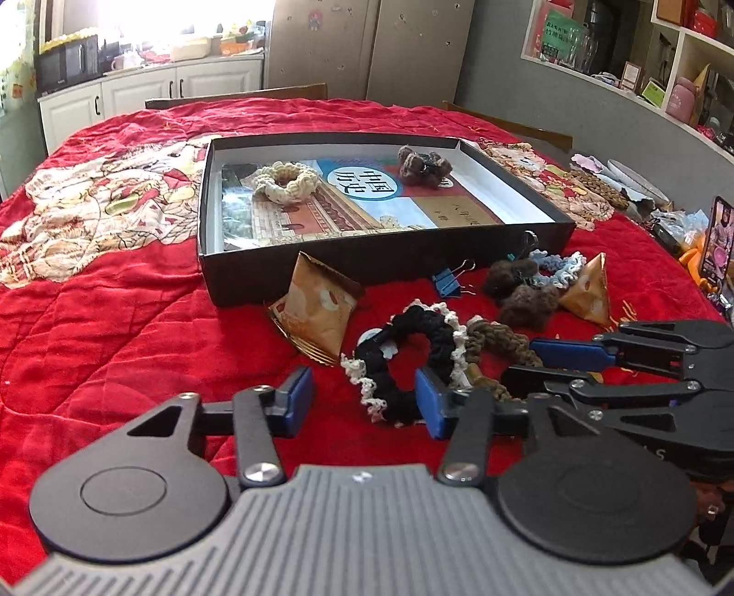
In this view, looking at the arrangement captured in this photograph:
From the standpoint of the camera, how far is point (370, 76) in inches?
51.59

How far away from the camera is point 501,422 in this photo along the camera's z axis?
0.088 meters

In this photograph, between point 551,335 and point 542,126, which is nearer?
point 551,335

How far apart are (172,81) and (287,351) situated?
1833 millimetres

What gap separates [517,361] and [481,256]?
0.315 feet

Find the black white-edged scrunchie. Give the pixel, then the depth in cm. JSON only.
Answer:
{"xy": [404, 362], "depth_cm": 18.6}

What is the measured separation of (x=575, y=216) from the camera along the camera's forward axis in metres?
0.399

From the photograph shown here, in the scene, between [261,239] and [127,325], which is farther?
[261,239]

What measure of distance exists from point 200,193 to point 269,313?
0.108m

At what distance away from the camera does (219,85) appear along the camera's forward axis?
1410 mm

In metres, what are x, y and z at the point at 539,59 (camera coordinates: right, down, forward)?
(0.707, -0.933, 1.000)

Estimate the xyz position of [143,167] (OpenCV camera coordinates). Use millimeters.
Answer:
(-273, -154, 340)

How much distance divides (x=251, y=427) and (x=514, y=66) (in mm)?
1614

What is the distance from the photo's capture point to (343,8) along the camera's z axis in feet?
3.469

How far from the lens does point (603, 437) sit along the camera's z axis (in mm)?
61

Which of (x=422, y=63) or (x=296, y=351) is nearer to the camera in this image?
(x=296, y=351)

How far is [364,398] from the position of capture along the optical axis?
14.8 centimetres

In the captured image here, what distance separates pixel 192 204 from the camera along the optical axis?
0.933 feet
